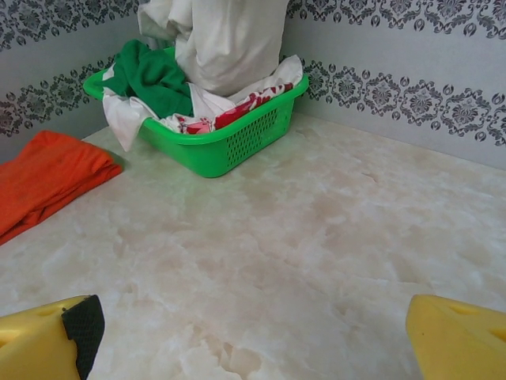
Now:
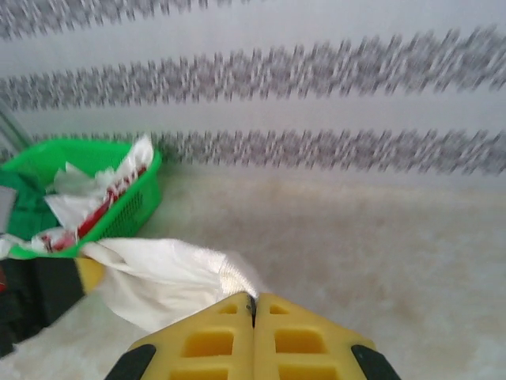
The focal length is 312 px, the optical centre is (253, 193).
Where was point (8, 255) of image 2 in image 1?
[143, 123]
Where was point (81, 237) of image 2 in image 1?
[217, 129]
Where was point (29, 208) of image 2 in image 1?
[173, 86]
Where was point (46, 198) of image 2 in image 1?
[189, 83]
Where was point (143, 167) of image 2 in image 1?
[291, 84]
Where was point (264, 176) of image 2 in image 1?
[410, 138]
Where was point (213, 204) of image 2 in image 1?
[344, 150]
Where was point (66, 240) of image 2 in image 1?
[201, 126]
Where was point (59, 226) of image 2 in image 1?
[192, 115]
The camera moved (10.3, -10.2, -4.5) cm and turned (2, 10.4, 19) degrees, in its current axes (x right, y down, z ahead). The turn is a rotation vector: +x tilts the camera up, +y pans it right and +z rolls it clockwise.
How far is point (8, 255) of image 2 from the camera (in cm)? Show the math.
Same point in image 1: (143, 123)
Lens distortion: small
Corrected for the turn = (143, 123) rotated by (-2, -10.4, -19) degrees = (59, 181)
Parallax in y = 181 − 255 = -74 px
Pixels from centre = 181 − 193 = -12 px
Depth = (focal length × move down − pixels from centre × move ahead) ÷ parallax = (312 × (-10.2) − (-12) × (-4.5)) ÷ (-74) = (-3182.4 − 54) ÷ (-74) = -3236.4 ÷ (-74) = 43.7 cm
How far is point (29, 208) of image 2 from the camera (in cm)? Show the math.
Same point in image 1: (173, 86)
Lens distortion: small
Corrected for the turn = (173, 86) rotated by (-2, -10.4, -19) degrees = (79, 134)
Parallax in y = 134 − 208 = -74 px
Pixels from centre = 134 − 193 = -59 px
Depth = (focal length × move down − pixels from centre × move ahead) ÷ parallax = (312 × (-10.2) − (-59) × (-4.5)) ÷ (-74) = (-3182.4 − 265.5) ÷ (-74) = -3447.9 ÷ (-74) = 46.6 cm
